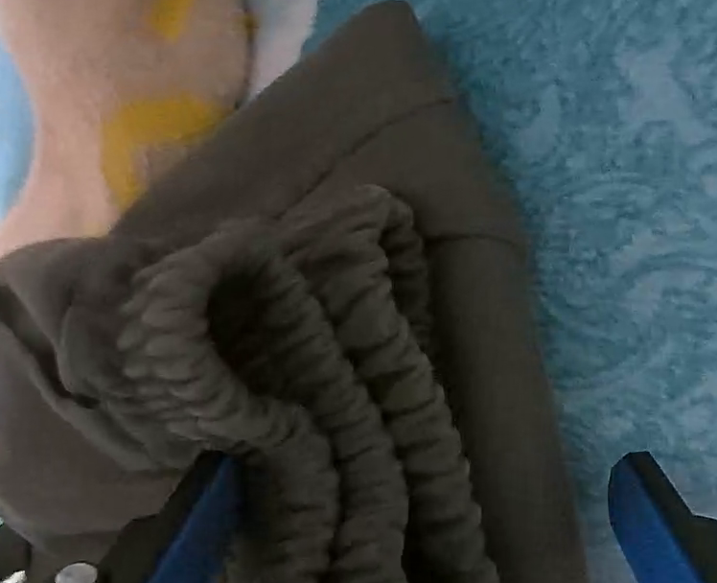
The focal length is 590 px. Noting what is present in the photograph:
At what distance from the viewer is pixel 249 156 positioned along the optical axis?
15.0 cm

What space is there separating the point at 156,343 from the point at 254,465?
0.031 metres

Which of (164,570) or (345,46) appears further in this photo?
(345,46)

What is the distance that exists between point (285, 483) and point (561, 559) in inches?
3.00

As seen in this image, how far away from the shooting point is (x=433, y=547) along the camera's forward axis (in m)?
0.121

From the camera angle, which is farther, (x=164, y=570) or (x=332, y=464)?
(x=332, y=464)

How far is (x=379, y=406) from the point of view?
12.3 cm

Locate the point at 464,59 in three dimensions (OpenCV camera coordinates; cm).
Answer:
(3.0, -6.7, 16.0)

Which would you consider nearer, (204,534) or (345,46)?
(204,534)

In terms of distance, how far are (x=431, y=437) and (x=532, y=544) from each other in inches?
1.69

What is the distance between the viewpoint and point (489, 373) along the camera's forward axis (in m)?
0.136

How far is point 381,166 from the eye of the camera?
14.3 centimetres

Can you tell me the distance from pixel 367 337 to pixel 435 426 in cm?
2.4

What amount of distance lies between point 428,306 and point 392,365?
0.073ft

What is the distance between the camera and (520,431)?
5.31 inches

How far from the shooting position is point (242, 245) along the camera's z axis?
0.111m

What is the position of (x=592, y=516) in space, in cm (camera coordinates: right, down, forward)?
(6.6, 6.5, 15.0)

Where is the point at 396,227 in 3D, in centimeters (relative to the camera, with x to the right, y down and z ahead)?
(0.8, -1.4, 13.2)

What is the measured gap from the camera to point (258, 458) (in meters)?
0.111

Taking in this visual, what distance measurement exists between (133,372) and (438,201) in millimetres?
80

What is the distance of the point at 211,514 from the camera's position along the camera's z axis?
9.8cm
